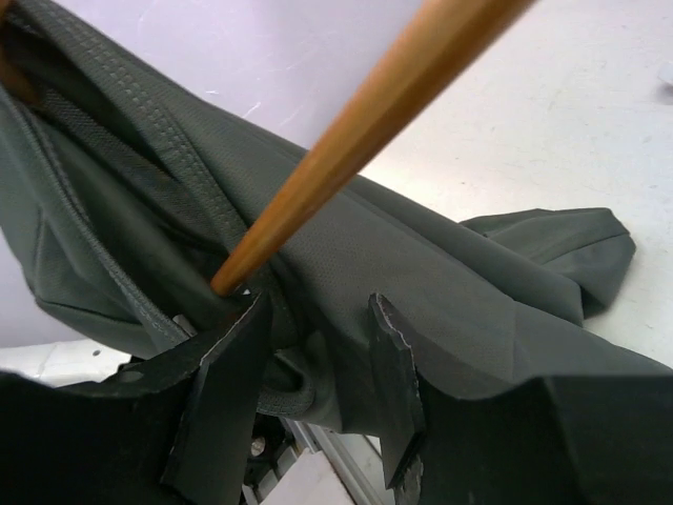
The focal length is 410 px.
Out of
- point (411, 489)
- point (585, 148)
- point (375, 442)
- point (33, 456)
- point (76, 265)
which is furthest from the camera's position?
point (585, 148)

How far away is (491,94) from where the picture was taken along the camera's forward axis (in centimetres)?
52.6

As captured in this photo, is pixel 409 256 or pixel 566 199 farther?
pixel 566 199

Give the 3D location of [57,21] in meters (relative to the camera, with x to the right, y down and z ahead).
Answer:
(-0.083, -0.070, 0.120)

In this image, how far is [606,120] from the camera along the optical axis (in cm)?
38.6

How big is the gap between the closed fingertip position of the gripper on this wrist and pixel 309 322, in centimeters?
2.4

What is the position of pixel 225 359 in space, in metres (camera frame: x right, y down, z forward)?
(-0.025, 0.022, 0.092)

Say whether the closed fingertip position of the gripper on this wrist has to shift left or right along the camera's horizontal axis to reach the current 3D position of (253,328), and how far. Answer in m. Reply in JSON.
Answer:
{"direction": "left", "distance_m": 0.018}

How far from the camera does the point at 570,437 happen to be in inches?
1.24

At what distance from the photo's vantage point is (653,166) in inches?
13.01

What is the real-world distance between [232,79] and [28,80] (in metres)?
0.589

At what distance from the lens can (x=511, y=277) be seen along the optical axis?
242 millimetres

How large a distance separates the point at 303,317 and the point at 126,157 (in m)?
0.090

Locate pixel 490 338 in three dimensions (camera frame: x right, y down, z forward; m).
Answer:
(0.067, 0.035, 0.179)

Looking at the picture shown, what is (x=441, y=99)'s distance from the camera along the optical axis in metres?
0.597

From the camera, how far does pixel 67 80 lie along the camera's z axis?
0.138 metres

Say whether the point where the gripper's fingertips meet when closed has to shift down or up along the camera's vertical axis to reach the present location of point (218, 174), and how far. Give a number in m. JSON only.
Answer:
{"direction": "up", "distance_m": 0.045}

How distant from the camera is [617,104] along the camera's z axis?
388 millimetres

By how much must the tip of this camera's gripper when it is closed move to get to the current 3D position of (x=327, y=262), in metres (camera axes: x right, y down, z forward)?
(0.003, -0.015, 0.005)

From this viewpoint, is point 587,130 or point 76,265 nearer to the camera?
point 76,265

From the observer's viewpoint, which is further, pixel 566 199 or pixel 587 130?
pixel 587 130

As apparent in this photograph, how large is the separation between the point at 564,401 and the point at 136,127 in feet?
0.454

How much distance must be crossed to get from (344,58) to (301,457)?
65.6 cm

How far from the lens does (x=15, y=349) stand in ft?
1.388

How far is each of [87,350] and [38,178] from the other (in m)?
0.334

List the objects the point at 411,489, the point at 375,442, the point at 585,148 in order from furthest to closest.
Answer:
the point at 585,148 > the point at 375,442 > the point at 411,489

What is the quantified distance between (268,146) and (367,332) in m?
0.078
